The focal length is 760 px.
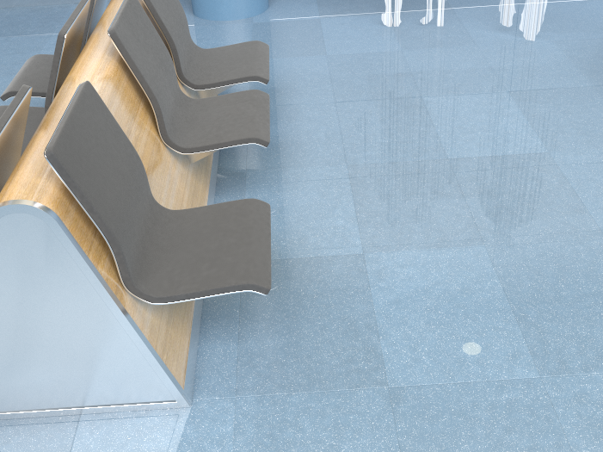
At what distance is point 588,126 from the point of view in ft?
12.8

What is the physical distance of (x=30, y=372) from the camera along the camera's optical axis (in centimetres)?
234

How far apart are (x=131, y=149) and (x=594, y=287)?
1750mm

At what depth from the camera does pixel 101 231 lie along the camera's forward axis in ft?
7.11

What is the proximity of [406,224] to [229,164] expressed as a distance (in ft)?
3.29

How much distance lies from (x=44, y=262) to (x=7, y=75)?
3.24m

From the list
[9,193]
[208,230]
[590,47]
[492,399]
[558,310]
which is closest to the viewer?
[9,193]

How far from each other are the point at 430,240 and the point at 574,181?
0.83 metres

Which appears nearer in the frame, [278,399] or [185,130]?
[278,399]

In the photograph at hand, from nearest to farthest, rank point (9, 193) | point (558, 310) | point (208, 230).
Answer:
point (9, 193) → point (208, 230) → point (558, 310)

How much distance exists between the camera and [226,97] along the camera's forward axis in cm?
347

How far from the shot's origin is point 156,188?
9.34ft

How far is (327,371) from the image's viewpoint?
2.55 meters

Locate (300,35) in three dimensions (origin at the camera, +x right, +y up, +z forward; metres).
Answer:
(-0.01, 1.32, 5.27)

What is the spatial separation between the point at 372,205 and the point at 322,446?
4.43 ft

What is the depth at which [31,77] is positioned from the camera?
378 centimetres

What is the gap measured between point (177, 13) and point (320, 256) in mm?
1544

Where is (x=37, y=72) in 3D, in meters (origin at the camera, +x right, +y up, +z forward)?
(-1.33, 0.77, 3.83)

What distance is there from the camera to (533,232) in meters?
3.15

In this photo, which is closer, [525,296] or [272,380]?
[272,380]

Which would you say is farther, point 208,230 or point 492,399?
point 208,230

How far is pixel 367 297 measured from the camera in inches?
112

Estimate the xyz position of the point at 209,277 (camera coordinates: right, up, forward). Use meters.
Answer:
(-0.28, -0.16, 2.34)
